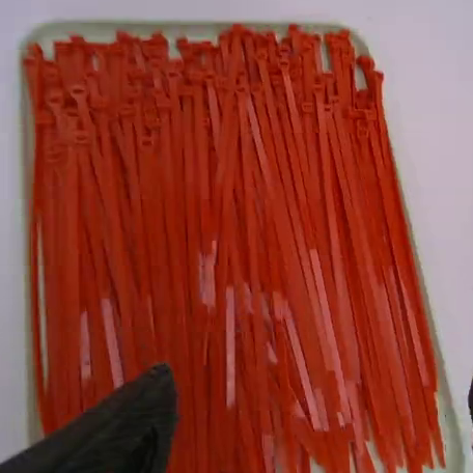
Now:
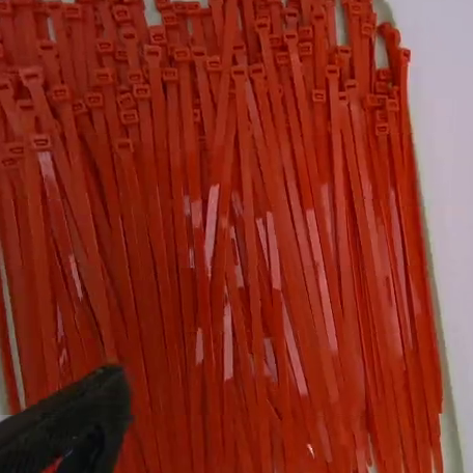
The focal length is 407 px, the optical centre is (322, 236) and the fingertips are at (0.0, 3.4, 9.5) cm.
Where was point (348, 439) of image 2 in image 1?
[345, 413]
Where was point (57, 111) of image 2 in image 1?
[95, 118]
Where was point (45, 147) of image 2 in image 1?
[84, 143]
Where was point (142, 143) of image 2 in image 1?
[161, 143]
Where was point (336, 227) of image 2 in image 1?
[327, 220]
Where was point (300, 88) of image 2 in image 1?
[292, 102]
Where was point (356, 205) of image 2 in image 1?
[344, 200]
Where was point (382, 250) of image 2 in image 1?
[370, 242]
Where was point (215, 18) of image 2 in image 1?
[223, 52]
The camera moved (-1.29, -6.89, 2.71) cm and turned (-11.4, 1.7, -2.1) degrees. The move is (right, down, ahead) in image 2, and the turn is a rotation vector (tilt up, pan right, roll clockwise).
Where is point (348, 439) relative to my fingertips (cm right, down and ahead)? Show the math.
Match in image 1: (345, 413)
Lens distortion: small
With the camera's turn undone = (345, 413) rotated by (11.4, -1.7, 2.1) degrees = (327, 324)
Parallax in y = 324 - 439 = -115 px
Pixels from centre = 324 - 236 = 88 px
Depth = (focal length * move down - pixels from centre * move ahead) / parallax = (407 * (-6.89) - 88 * 2.71) / (-115) = (-2804.23 - 238.48) / (-115) = -3042.71 / (-115) = 26.5 cm
Right of the camera = (x - centre x) * depth / focal length = (348 - 322) * 26.5 / 407 = 1.7 cm
Down from the camera = (y - centre y) * depth / focal length = (439 - 236) * 26.5 / 407 = 13.2 cm
Offset = (right, down, depth) - fingertips = (1.7, 13.2, 26.5) - (0.0, 3.4, 9.5) = (1.7, 9.8, 17.0) cm
Between the fingers? no
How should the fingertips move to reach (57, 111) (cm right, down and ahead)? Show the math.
Match in image 1: (95, 118)
Lens distortion: small
With the camera's turn undone = (95, 118) rotated by (11.4, -1.7, 2.1) degrees = (65, 11)
Parallax in y = 11 - 111 = -100 px
Pixels from centre = 11 - 236 = -225 px
Depth = (focal length * move down - pixels from centre * move ahead) / parallax = (407 * (-6.89) - (-225) * 2.71) / (-100) = (-2804.23 - (-609.75)) / (-100) = -2194.48 / (-100) = 21.9 cm
Right of the camera ~ -14.5 cm
Down from the camera ~ -6.8 cm
Offset = (right, down, depth) - fingertips = (-14.5, -6.8, 21.9) - (0.0, 3.4, 9.5) = (-14.5, -10.2, 12.4) cm
Between the fingers? no
